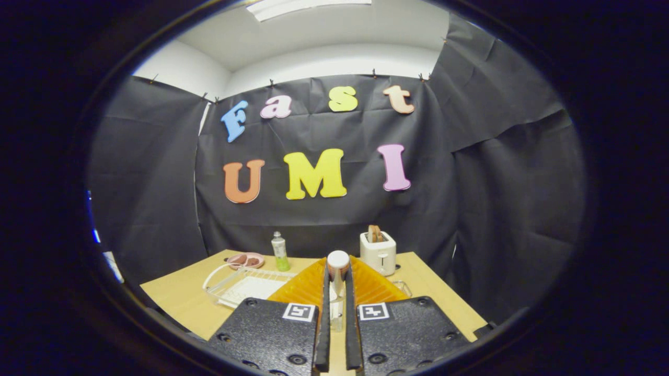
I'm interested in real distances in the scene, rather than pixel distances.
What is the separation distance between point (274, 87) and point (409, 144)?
42.69 inches

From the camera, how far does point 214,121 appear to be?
0.95 meters

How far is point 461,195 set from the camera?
82.0 centimetres

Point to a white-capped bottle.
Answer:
[338,271]

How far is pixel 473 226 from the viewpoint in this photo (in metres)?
0.69

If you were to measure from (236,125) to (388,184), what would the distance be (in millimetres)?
1117

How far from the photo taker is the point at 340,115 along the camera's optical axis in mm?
947

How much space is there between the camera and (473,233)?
67.9 centimetres

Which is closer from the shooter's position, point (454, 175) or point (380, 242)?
point (380, 242)

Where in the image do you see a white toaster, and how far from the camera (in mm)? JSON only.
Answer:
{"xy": [378, 253], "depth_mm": 568}

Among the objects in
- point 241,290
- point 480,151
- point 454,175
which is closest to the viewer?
point 241,290

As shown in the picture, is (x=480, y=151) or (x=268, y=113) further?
(x=268, y=113)

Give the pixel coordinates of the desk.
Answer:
(177, 298)

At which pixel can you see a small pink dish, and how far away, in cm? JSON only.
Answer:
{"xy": [245, 259], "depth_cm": 70.8}

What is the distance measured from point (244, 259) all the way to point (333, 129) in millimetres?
979

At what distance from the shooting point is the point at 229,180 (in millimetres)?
930

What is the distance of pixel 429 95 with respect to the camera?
2.905 ft

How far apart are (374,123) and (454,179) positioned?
643 mm

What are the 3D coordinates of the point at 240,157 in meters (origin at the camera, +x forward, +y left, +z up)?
(0.937, 0.641, 0.256)

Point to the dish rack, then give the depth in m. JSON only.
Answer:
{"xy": [234, 284], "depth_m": 0.461}

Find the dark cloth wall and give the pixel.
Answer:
(496, 209)

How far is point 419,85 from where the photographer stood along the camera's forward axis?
910 mm

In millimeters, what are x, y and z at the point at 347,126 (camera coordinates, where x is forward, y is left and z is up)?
(951, -51, 457)
